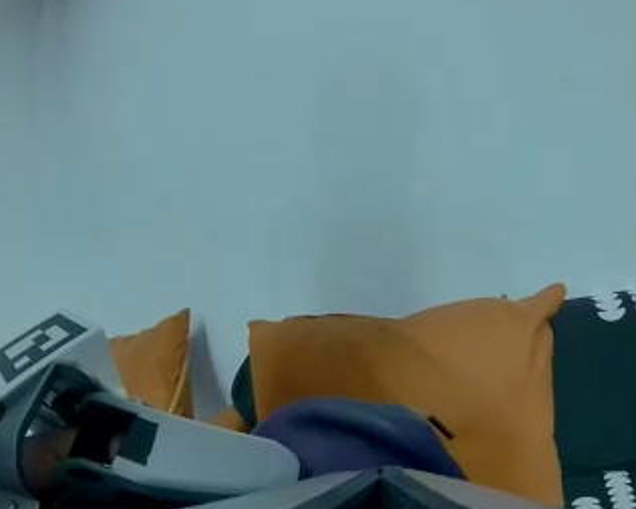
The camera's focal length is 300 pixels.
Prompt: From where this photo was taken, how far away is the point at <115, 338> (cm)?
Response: approx. 89.5 cm

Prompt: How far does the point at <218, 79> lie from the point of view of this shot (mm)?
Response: approx. 711 mm

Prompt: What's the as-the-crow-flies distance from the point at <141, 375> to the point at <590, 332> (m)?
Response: approx. 0.985 m

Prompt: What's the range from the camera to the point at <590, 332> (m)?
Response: approx. 0.347 m

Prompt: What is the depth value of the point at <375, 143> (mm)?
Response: approx. 561 mm

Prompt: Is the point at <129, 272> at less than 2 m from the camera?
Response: yes

